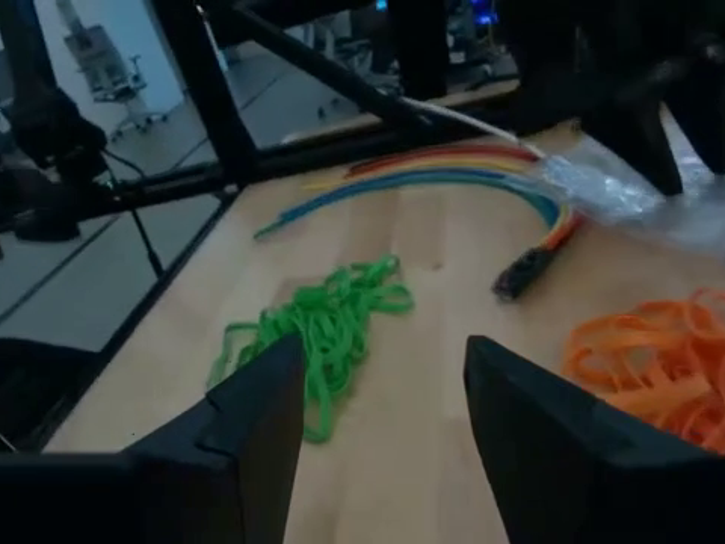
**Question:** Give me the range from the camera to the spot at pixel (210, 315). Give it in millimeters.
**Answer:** Approximately 372 mm

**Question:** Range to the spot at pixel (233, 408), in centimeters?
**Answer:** Approximately 7.0 cm

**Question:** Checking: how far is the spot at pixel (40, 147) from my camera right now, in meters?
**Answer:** Approximately 0.598 m

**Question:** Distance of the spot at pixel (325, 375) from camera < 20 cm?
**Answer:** No

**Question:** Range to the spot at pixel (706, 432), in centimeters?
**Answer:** Approximately 18.6 cm

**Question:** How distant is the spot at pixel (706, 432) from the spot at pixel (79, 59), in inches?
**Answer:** Approximately 201.5 in

